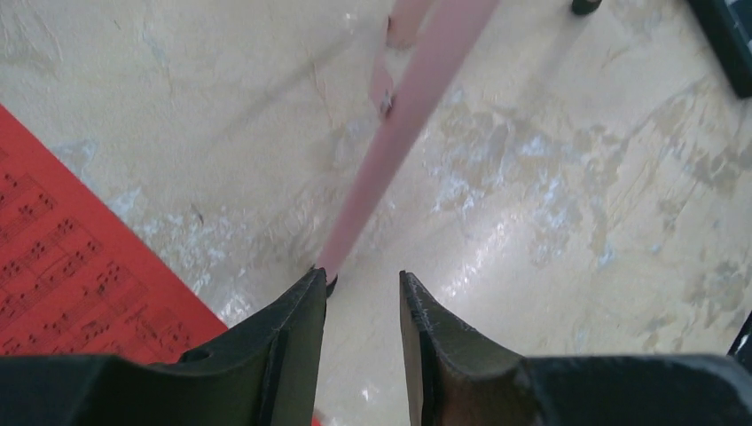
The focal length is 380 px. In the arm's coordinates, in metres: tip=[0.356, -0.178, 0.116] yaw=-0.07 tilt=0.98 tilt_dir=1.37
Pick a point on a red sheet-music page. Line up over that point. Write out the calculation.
Red sheet-music page: pixel (95, 297)
Spot straight below the gripper: (337, 273)
Offset right in the picture ~ -0.138 m
Offset up in the picture ~ -0.016 m
Picture right, in the arm's axes = (cos(yaw), sin(yaw)) = (cos(-0.07), sin(-0.07)) = (0.998, -0.070)
Picture up, in the arm's axes = (-sin(yaw), cos(yaw)) = (0.070, 0.998)
Move = offset right * picture right + offset up * picture up = -0.138 * (0.998, -0.070) + (-0.016) * (0.070, 0.998) = (-0.139, -0.006) m
Target = tip + move = (0.356, -0.178) + (-0.139, -0.006) = (0.217, -0.184) m
Distance to move = sqrt((-0.139)**2 + (-0.006)**2) = 0.139 m
Already lined up (within 0.02 m)? 0.139 >= 0.02, so no
